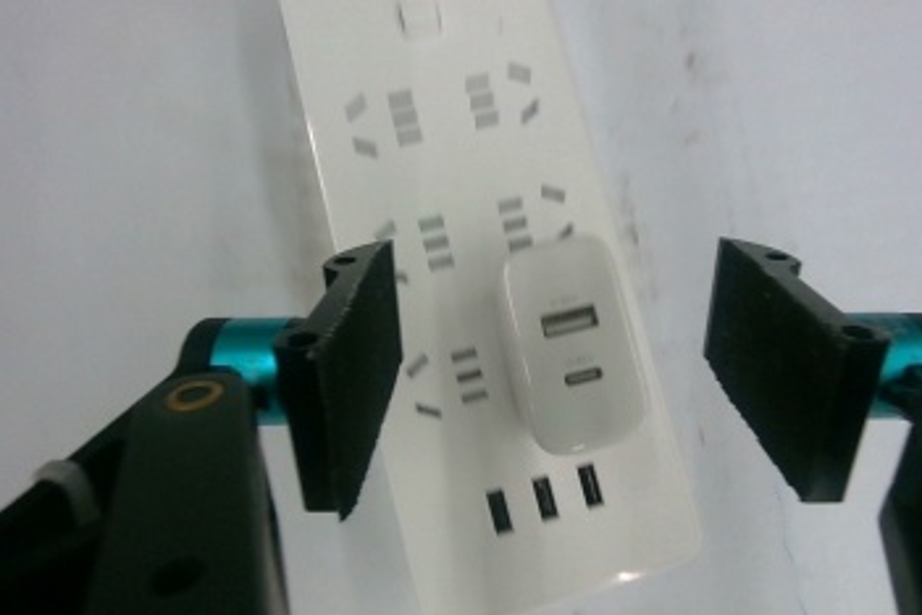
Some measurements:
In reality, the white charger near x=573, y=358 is 1.6 in wide.
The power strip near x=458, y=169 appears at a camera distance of 7.1 in.
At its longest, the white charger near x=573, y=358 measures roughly 2.5 in.
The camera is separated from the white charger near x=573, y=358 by 6.9 in.
